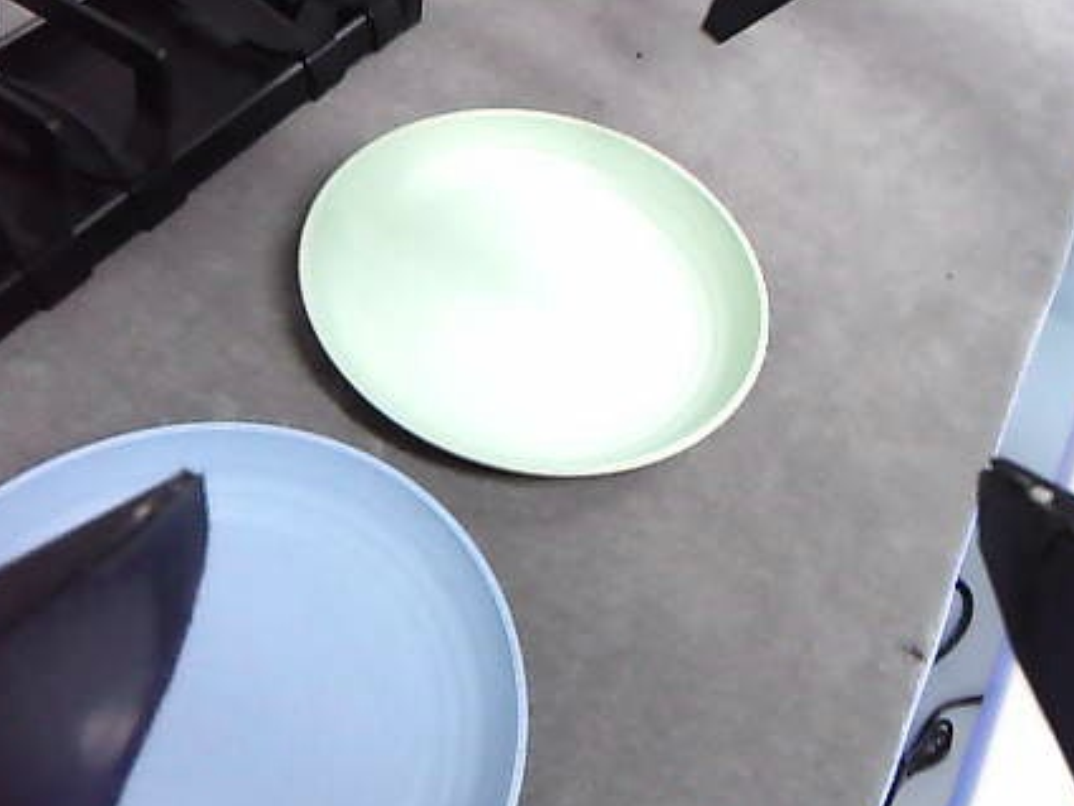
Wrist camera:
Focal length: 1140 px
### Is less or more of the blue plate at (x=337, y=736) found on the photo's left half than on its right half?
more

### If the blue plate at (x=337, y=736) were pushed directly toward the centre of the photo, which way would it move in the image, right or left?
right

